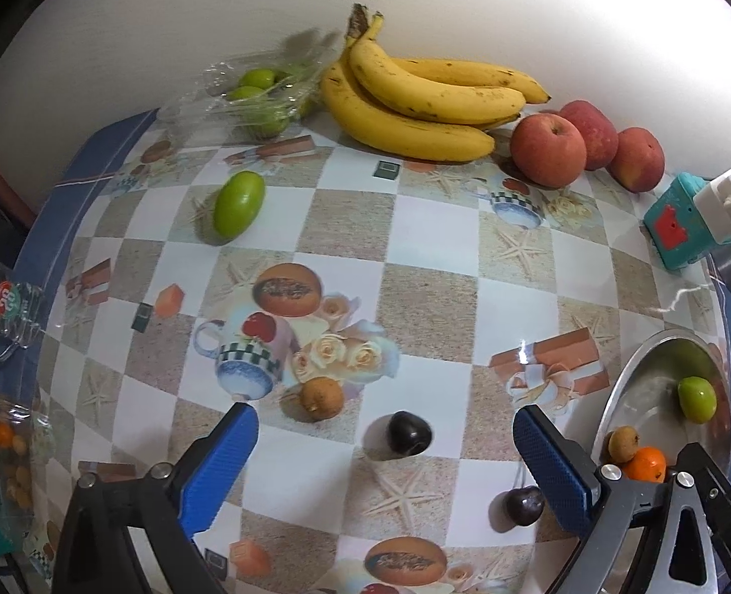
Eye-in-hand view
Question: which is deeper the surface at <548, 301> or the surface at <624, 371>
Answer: The surface at <548, 301>

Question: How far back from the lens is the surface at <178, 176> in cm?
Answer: Roughly 27.0 cm

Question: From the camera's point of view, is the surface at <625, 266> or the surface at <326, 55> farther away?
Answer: The surface at <326, 55>

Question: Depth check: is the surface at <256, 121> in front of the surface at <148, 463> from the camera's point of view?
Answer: No

